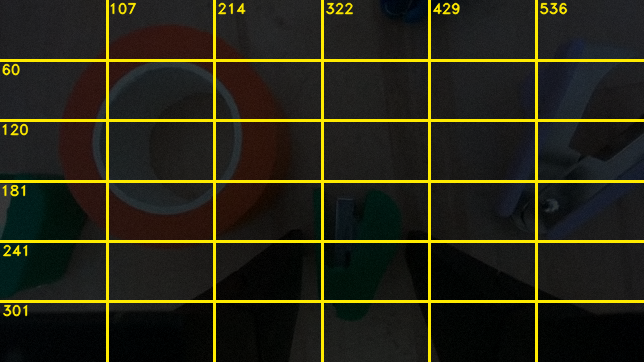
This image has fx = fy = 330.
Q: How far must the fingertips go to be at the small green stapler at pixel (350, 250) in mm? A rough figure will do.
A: 8 mm
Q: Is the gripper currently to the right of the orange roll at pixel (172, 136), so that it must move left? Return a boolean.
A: True
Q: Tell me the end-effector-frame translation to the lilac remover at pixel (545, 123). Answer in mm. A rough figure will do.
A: Right 52 mm, up 40 mm, back 5 mm
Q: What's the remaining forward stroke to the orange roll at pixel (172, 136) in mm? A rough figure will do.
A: 9 mm
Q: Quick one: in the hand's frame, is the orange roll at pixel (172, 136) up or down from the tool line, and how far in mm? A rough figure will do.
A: Up 34 mm
